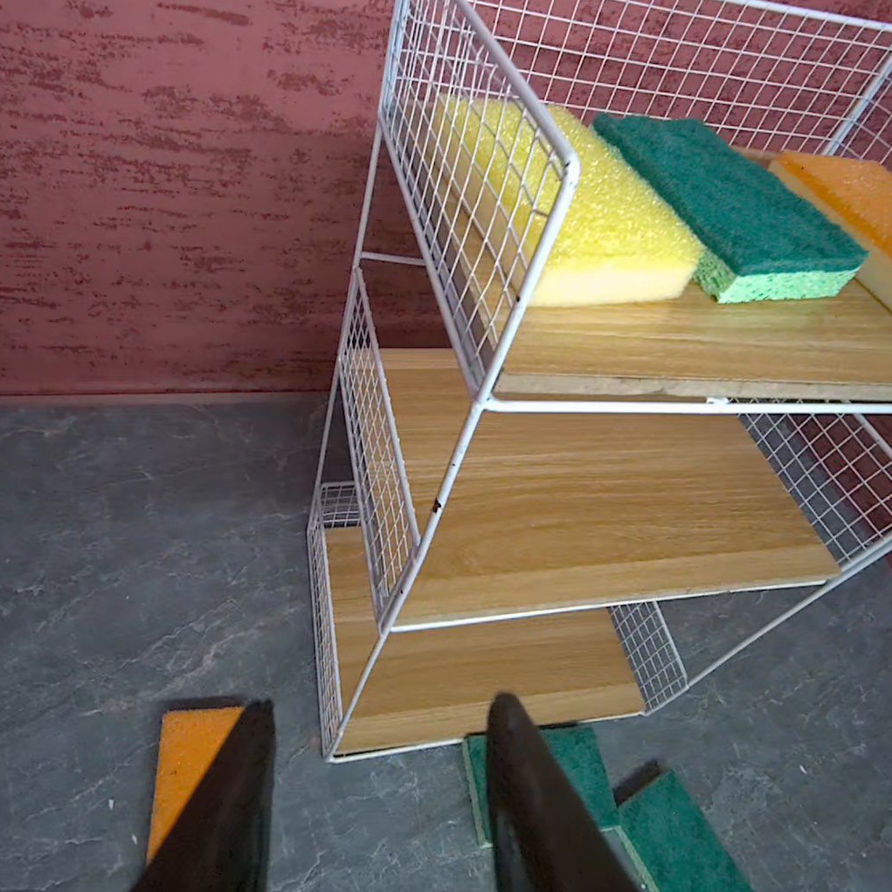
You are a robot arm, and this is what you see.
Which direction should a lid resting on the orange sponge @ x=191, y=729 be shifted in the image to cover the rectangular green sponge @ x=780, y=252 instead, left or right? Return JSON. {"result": "right"}
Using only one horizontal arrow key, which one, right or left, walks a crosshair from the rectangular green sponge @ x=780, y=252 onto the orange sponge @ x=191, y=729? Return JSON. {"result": "left"}
